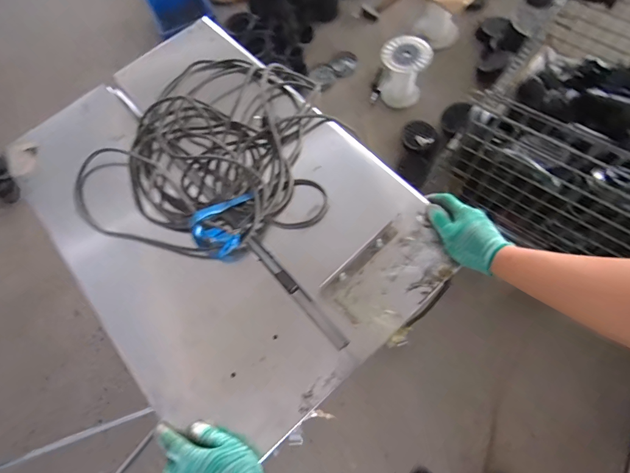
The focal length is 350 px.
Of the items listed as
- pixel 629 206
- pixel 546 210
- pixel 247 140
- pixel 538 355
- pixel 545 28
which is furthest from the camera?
pixel 545 28

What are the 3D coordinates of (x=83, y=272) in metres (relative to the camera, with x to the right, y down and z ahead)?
(-0.379, 0.058, 0.568)

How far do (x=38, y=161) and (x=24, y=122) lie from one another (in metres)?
1.782

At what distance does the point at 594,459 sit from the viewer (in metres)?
0.986

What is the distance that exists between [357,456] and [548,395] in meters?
0.624

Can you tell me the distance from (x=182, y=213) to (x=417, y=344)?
0.936m

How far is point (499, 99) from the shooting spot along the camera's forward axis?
77.9cm

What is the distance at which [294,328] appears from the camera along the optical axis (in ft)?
1.715

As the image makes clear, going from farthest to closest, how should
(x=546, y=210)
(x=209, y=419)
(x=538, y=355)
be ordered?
1. (x=538, y=355)
2. (x=546, y=210)
3. (x=209, y=419)

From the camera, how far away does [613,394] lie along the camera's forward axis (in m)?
0.997

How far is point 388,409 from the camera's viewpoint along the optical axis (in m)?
1.142

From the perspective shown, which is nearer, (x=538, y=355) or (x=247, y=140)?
(x=247, y=140)

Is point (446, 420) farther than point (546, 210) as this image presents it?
Yes

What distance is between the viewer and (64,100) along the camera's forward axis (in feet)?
6.893

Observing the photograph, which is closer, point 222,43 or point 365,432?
point 222,43

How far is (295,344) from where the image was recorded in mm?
516

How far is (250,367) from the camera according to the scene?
0.510 m

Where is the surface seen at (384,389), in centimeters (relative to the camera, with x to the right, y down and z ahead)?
(23.3, 51.6, 116.7)

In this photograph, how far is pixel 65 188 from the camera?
25.22 inches

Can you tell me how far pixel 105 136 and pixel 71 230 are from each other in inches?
8.17

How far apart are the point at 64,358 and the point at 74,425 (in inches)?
9.59

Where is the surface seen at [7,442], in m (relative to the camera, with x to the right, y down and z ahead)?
(-1.044, 0.701, 1.177)

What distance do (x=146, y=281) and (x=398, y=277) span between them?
1.335 feet
